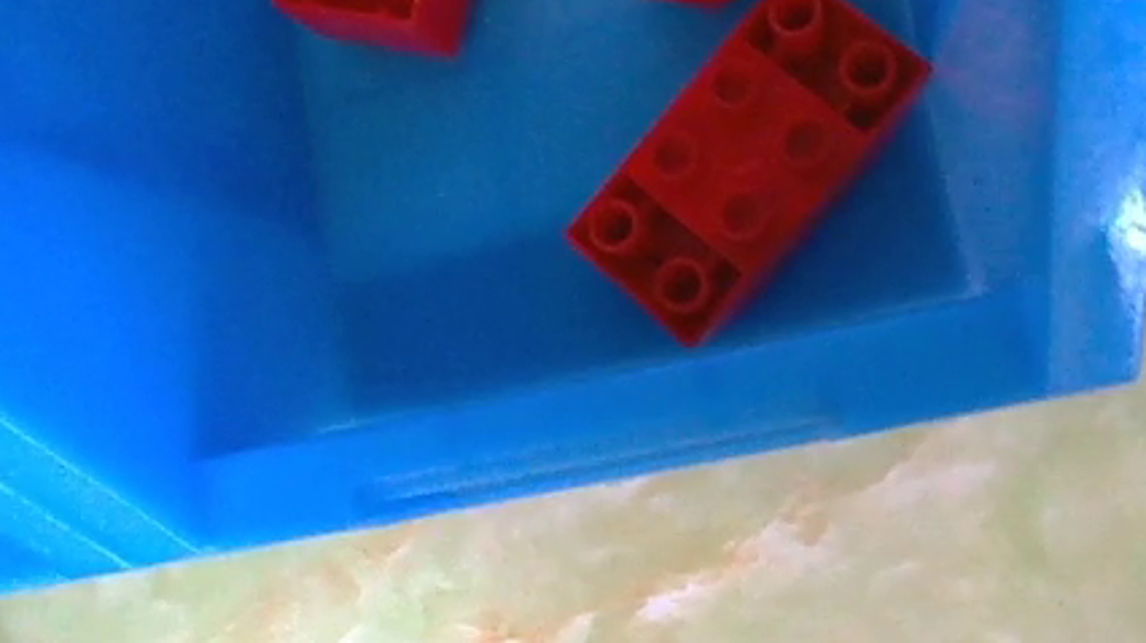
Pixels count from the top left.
Measured across, the red lego at (808, 90) comes to 3.2 cm.
In real life, the red lego at (808, 90) is about 6.3 cm long.
The segment joining the blue tray at (157, 273) and the red lego at (808, 90) has a length of 11.3 cm.
